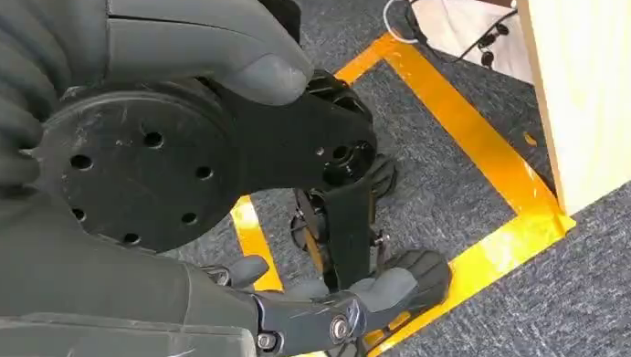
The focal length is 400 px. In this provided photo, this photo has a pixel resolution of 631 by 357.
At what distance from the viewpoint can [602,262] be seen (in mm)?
556

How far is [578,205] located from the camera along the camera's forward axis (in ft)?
1.917

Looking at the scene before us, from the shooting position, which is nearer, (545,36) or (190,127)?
(190,127)

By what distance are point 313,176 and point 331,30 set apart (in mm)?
830

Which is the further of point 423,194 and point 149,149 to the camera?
point 423,194

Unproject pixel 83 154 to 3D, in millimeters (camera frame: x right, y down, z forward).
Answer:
(-110, -11, 185)

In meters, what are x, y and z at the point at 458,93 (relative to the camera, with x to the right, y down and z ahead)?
(0.287, -0.171, 0.795)

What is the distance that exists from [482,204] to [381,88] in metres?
0.361

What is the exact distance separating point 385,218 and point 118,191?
59.8 centimetres

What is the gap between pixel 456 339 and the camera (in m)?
0.602

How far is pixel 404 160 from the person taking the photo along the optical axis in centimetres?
78.6

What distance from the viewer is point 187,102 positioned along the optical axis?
193 millimetres

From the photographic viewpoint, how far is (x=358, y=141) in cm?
33.7

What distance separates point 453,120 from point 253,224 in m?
0.480

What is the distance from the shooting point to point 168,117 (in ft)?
0.628

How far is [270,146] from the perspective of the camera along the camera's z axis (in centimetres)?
29.7

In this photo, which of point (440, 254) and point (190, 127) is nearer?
point (190, 127)

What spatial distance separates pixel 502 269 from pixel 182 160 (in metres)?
0.563

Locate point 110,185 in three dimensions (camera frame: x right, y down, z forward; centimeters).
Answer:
(-10.5, 0.4, 19.9)

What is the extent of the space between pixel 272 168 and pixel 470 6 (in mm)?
566

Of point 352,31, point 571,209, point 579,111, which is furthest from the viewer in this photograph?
point 352,31

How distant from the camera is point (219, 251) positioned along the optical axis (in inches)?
35.82

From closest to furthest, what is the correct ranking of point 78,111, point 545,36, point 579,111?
1. point 78,111
2. point 545,36
3. point 579,111
